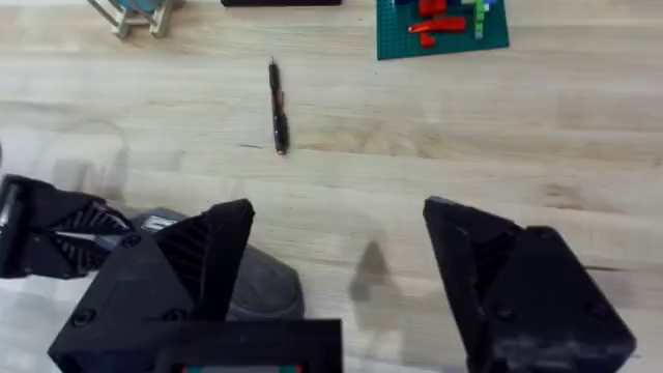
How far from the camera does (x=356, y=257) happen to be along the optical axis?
1.397ft

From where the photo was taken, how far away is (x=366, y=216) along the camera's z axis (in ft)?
1.431

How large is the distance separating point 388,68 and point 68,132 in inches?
18.88

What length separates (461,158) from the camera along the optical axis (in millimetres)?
432

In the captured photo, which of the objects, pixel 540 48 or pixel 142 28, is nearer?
pixel 540 48

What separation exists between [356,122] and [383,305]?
0.713 ft

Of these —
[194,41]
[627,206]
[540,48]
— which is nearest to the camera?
[627,206]

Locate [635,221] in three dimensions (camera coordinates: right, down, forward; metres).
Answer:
(0.299, 0.040, 0.377)

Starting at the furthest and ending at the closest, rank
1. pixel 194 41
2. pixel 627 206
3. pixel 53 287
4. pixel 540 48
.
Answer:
pixel 194 41 → pixel 53 287 → pixel 540 48 → pixel 627 206

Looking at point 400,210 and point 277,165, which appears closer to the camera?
point 400,210

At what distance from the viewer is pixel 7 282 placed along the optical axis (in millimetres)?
515

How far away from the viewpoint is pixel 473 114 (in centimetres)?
44.4

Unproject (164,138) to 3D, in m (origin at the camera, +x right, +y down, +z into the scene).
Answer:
(-0.239, -0.060, 0.526)

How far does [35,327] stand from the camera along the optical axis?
1.598 ft

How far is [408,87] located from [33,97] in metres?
0.585

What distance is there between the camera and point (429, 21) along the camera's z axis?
0.476 metres

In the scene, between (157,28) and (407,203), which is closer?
(407,203)

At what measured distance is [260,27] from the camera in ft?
1.791

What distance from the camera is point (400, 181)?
439mm

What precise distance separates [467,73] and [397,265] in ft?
0.810

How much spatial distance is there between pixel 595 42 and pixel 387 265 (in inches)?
13.84

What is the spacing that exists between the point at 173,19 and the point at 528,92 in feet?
1.701

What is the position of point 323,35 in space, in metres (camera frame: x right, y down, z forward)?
(-0.017, -0.199, 0.519)
